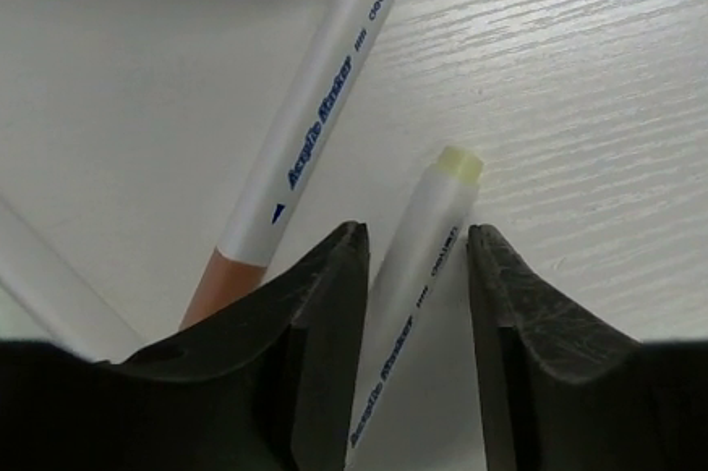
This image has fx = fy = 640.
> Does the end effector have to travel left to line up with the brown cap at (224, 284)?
Yes
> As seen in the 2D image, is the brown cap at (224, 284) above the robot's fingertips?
No
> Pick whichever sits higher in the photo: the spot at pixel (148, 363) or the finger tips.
The finger tips
